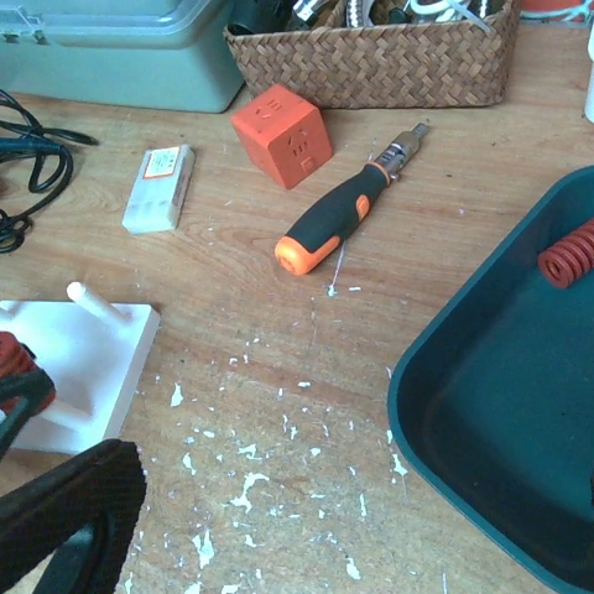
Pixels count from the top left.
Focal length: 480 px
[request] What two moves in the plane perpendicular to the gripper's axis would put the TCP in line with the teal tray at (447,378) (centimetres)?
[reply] 5.2 cm right; 12.2 cm down.
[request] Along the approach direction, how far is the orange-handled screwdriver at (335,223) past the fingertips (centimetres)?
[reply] 29.3 cm.
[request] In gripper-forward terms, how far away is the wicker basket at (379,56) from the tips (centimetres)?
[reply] 40.1 cm.
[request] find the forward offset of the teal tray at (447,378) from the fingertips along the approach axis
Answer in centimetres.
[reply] 19.3 cm.
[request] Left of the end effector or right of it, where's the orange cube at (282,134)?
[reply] Left.
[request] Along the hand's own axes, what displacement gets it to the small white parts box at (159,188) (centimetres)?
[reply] 20.3 cm left; 4.4 cm down; 38.2 cm forward.
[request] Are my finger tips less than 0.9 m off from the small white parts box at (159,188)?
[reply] Yep.
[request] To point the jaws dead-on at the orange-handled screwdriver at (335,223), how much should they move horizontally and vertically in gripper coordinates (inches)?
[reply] 1.1 in left; 1.9 in down.
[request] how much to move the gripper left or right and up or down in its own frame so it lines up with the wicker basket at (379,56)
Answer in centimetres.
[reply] 0.7 cm right; 7.0 cm up.
